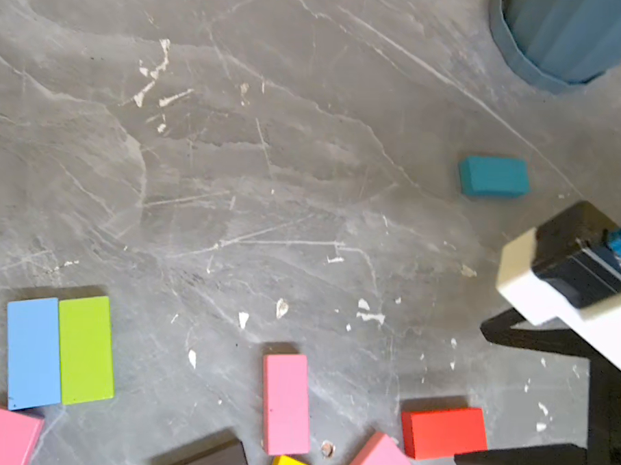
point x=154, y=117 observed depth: 34.4 cm
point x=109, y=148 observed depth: 32.6 cm
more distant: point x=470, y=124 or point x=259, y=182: point x=470, y=124
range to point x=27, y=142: 30.7 cm
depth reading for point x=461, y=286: 39.6 cm
